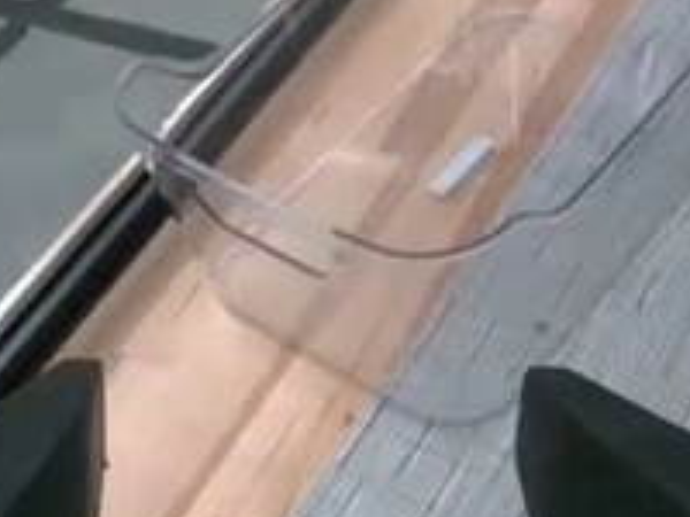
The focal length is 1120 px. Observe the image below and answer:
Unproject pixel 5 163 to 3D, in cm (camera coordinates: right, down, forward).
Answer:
(-61.1, -17.0, 194.9)

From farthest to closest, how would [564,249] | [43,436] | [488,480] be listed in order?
1. [564,249]
2. [488,480]
3. [43,436]

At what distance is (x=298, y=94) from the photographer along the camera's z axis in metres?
0.58

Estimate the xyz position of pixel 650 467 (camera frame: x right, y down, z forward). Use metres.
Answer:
(0.023, 0.016, 0.087)

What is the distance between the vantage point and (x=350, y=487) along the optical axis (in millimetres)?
412

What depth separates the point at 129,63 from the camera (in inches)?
83.03

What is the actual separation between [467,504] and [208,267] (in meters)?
0.16

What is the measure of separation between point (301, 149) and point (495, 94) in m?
0.10

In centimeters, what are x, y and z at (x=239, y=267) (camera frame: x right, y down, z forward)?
(-4.8, 0.4, 49.2)

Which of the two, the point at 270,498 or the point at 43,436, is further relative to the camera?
the point at 270,498

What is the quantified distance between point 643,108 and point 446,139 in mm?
90

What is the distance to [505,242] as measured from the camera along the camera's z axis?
482 mm

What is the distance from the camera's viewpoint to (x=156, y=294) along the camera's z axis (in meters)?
0.49

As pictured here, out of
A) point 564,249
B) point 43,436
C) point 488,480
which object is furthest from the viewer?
point 564,249

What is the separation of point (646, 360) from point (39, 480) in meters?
0.38

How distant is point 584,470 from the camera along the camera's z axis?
3.71 inches

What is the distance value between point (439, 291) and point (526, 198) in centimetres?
6.4

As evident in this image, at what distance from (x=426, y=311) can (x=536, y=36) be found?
0.614 ft

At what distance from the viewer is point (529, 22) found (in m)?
0.59

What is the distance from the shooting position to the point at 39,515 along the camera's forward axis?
0.08m

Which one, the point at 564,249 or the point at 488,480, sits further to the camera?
the point at 564,249

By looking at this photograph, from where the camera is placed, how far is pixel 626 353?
1.425 feet

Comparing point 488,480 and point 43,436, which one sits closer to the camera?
point 43,436
